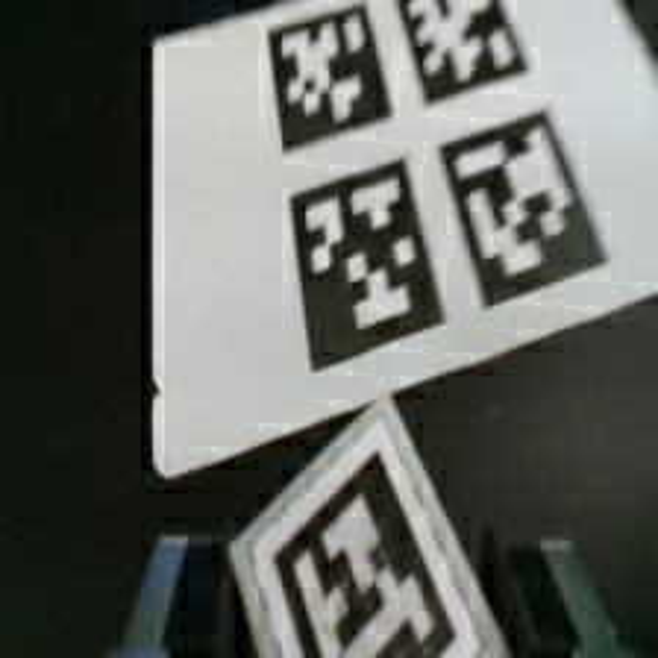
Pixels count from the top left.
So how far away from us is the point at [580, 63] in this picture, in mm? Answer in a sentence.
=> The distance between the camera and the point at [580, 63] comes out to 204 millimetres.
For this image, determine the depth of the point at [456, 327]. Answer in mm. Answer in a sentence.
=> Along the camera's viewing axis, the point at [456, 327] is 159 millimetres out.
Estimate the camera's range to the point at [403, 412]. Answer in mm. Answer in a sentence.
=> From the viewpoint of this photo, the point at [403, 412] is 149 millimetres away.
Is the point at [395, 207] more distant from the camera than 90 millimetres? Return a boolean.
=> True
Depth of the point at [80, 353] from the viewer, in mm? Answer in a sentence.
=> The distance between the lens and the point at [80, 353] is 162 millimetres.
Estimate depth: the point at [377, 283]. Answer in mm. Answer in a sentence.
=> From the lens, the point at [377, 283] is about 167 millimetres away.
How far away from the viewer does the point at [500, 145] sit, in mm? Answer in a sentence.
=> The point at [500, 145] sits 188 millimetres from the camera.
